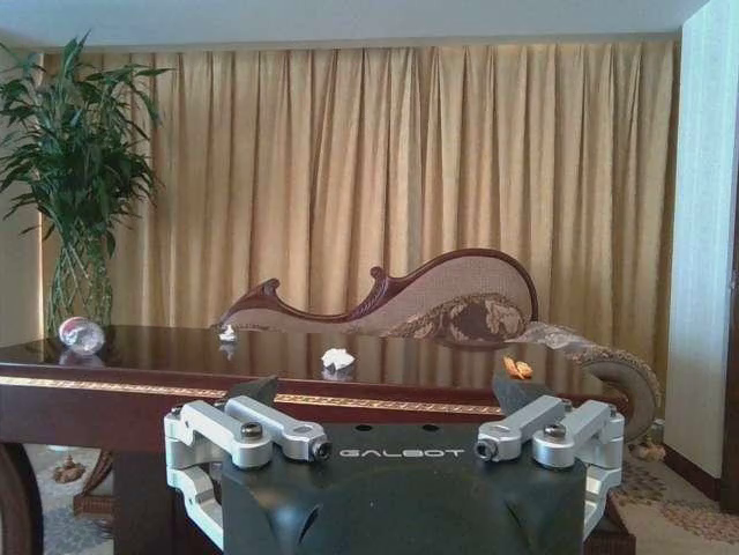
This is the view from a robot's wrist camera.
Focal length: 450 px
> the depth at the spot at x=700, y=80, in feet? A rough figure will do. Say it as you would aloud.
Seven feet
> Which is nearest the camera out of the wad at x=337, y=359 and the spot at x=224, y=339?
The wad at x=337, y=359
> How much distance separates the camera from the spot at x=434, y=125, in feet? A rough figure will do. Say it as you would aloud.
Nine feet
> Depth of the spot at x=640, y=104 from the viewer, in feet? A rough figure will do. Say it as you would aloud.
Nine feet
